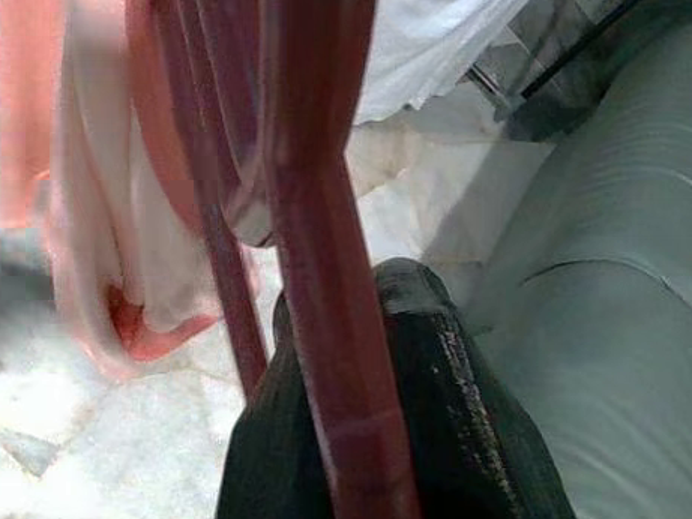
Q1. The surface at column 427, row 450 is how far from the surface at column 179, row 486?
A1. About 0.731 m, straight-line.

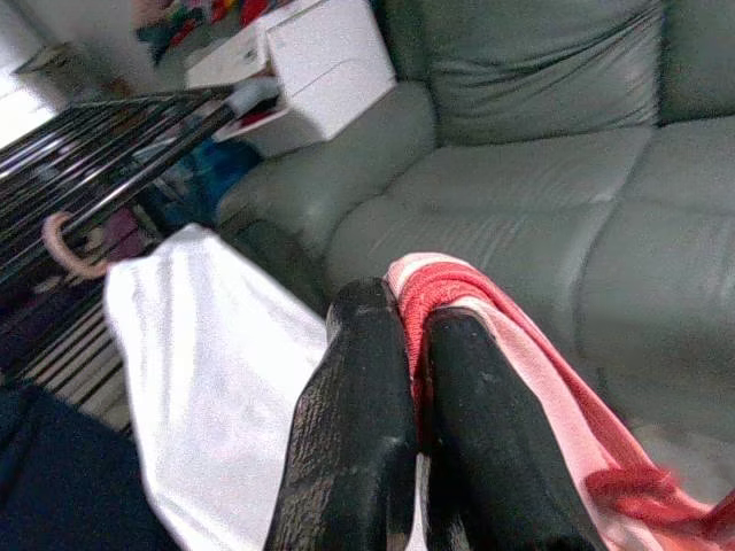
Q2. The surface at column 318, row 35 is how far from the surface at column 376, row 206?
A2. About 0.408 m, straight-line.

